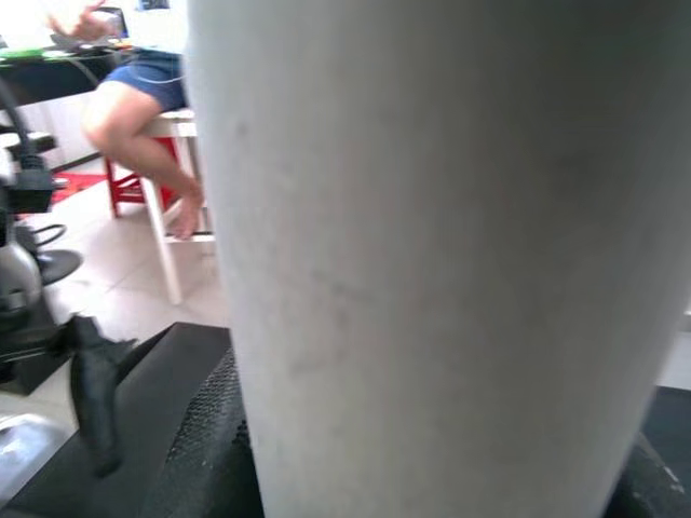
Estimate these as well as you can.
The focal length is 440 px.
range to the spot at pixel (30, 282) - 28 centimeters.
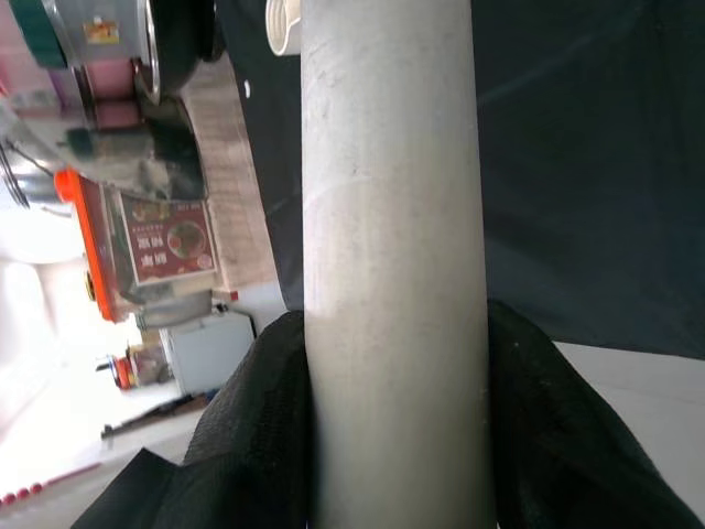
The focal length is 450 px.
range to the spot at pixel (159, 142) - 98 centimeters.
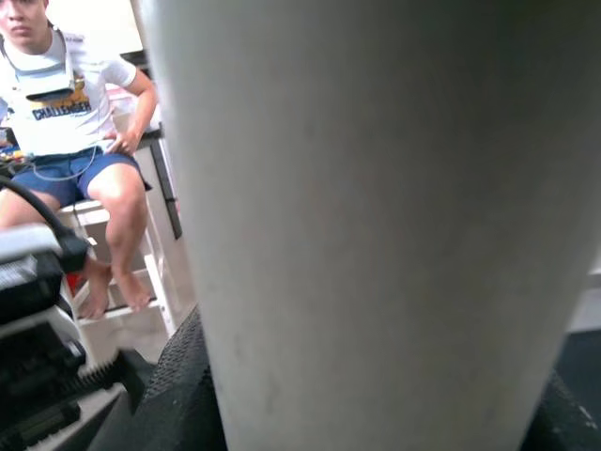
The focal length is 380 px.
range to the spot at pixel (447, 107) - 4 centimeters.
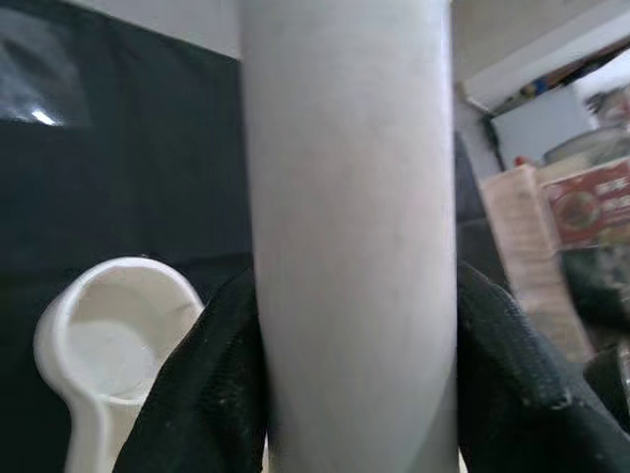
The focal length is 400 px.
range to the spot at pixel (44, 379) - 16 centimeters.
